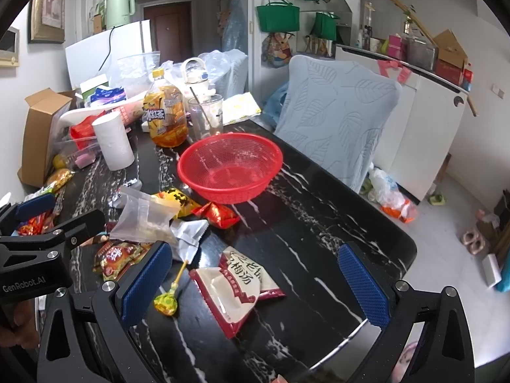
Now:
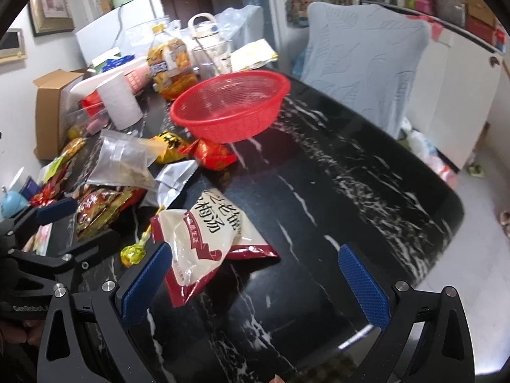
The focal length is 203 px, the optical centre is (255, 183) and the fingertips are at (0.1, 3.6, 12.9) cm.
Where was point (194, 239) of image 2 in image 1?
[236, 290]
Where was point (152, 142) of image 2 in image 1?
[167, 201]
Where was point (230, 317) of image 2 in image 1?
[257, 340]
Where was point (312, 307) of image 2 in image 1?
[314, 327]
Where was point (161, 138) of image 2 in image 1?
[170, 196]
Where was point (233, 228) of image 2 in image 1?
[259, 279]
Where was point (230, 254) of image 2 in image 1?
[259, 297]
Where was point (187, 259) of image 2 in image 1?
[232, 304]
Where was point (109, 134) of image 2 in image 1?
[129, 191]
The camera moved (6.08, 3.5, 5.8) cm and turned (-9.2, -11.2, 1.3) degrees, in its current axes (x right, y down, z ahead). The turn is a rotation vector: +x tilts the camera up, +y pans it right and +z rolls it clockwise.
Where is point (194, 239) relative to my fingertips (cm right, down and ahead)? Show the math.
Same point in image 1: (236, 290)
Lens distortion: significant, but it mostly cancels in the depth
Without the rotation = (236, 290) rotated by (9.2, 11.2, -1.3) degrees = (278, 251)
Shift in x = 278 − 194 = 84 px
Pixels from centre = 278 − 255 = 23 px
Depth = (focal length × move right − pixels from centre × move ahead) / shift = (203 × 6.08 − 23 × 5.8) / 84 = (1234.24 − 133.4) / 84 = 1100.84 / 84 = 13.1 cm
Right of the camera ≈ -4.2 cm
Down from the camera ≈ 3.9 cm
Offset = (right, down, depth) − fingertips = (-4.2, 3.9, 13.1) − (0.1, 3.6, 12.9) = (-4.3, 0.3, 0.2) cm
Between the fingers? maybe
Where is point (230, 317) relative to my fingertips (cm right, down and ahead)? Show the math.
Same point in image 1: (257, 340)
Lens distortion: too large to triangulate
Estimated depth ≈ 13.5 cm
Right of the camera ≈ -2.0 cm
Down from the camera ≈ 10.6 cm
Offset = (right, down, depth) − fingertips = (-2.0, 10.6, 13.5) − (0.1, 3.6, 12.9) = (-2.1, 7.0, 0.6) cm
Between the fingers? no
